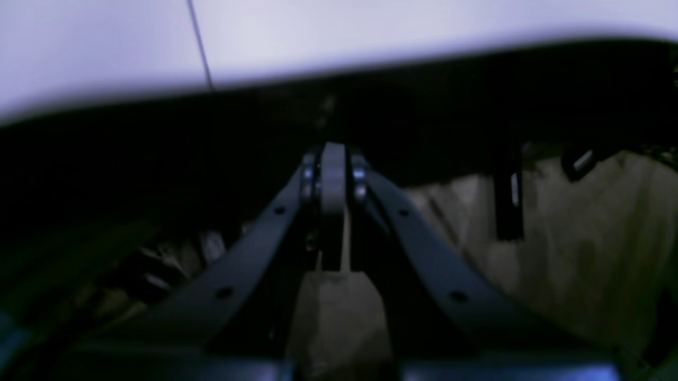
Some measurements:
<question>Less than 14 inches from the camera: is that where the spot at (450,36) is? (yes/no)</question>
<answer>Yes.</answer>
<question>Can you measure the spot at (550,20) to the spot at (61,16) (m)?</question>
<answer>Roughly 0.233 meters.</answer>
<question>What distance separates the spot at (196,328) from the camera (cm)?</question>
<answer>Roughly 4.8 centimeters.</answer>
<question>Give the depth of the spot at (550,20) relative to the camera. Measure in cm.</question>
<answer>Roughly 16.0 centimeters.</answer>
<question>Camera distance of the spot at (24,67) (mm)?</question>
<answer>Roughly 111 millimeters.</answer>
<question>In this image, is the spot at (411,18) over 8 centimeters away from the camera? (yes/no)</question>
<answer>Yes.</answer>
